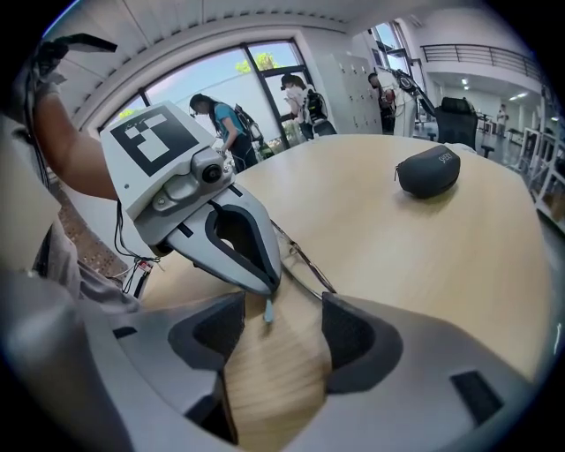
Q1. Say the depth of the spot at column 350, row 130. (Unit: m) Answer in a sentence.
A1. Looking through the camera, the spot at column 350, row 130 is about 1.800 m away.

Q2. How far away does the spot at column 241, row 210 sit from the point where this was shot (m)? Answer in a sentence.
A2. The camera is separated from the spot at column 241, row 210 by 0.146 m.

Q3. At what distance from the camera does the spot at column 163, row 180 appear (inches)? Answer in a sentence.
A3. In camera coordinates, the spot at column 163, row 180 has a depth of 3.5 in.

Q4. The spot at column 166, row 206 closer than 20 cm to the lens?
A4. Yes

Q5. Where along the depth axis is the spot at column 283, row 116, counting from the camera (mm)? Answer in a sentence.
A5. The spot at column 283, row 116 sits 1911 mm from the camera.

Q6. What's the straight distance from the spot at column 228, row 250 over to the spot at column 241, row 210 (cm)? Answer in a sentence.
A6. The 3D distance between the spot at column 228, row 250 and the spot at column 241, row 210 comes to 4.8 cm.

